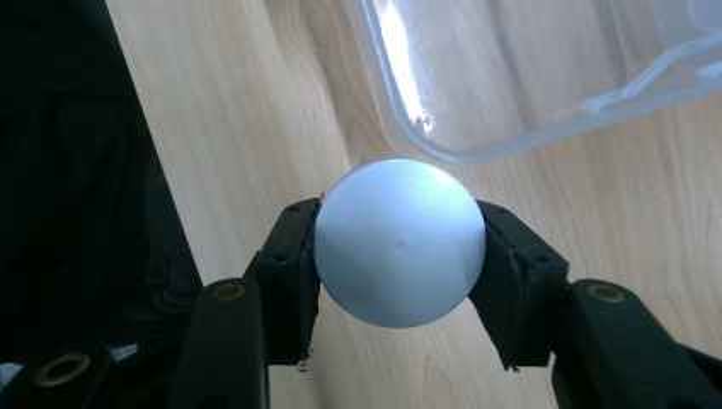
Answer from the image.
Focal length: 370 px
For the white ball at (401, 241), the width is 1.6 in.
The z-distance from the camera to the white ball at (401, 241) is 3.3 in.
